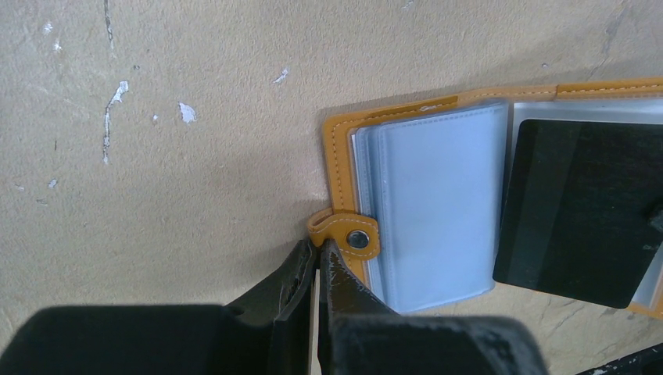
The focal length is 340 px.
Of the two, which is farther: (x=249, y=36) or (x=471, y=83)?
(x=471, y=83)

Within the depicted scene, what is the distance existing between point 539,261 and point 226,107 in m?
0.146

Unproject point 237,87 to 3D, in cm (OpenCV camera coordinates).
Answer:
(-3.6, -3.7, 12.2)

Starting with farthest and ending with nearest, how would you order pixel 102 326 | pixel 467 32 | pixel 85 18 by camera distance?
pixel 467 32 > pixel 85 18 > pixel 102 326

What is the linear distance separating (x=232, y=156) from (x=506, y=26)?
12.4 centimetres

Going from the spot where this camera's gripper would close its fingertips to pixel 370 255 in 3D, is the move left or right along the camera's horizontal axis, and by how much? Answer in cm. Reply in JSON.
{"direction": "right", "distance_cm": 2.2}

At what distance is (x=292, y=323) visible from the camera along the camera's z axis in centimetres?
6.5

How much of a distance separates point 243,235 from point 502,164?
0.370ft

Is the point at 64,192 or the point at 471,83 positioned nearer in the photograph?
the point at 64,192

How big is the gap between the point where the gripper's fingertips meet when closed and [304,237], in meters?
0.008

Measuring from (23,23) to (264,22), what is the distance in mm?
72

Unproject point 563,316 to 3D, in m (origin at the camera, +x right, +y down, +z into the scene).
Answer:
(0.149, 0.082, 0.218)

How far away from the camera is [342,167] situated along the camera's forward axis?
138 millimetres

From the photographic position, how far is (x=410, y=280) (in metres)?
0.156

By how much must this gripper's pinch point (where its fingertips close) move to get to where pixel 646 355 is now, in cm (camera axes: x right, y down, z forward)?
(24.8, 10.3, 11.1)

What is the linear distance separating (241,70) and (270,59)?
11 millimetres

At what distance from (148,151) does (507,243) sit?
6.05 inches

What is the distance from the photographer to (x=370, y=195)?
141 millimetres

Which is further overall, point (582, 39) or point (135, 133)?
point (582, 39)

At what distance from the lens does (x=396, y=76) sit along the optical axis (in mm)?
135

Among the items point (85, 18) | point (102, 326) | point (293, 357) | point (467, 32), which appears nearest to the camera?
point (102, 326)

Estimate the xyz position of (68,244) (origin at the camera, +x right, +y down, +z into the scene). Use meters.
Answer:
(-0.102, 0.021, 0.126)

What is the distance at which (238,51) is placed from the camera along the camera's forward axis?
118mm

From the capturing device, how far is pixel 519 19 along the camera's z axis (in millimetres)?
139

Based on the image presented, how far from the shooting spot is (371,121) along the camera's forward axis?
133 millimetres

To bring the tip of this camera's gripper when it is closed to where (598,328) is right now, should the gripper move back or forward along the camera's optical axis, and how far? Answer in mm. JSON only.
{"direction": "forward", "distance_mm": 84}

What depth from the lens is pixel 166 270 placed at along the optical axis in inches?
5.49
